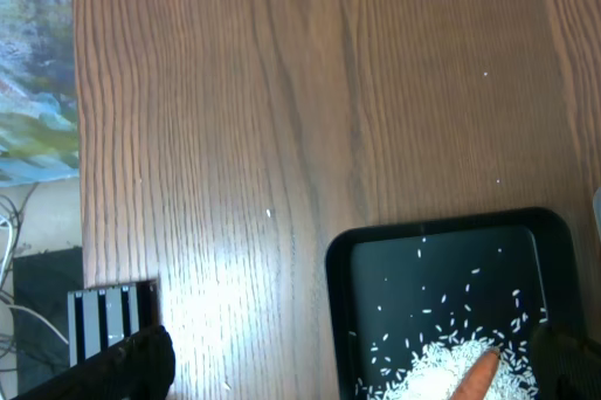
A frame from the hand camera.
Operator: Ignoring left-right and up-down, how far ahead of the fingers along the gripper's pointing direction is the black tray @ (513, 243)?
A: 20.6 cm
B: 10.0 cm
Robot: A
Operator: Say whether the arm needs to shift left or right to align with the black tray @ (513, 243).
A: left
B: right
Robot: B
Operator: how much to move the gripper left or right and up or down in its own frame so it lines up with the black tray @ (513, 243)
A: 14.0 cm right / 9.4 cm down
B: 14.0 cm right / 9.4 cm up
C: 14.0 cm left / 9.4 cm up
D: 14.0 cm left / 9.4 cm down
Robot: A
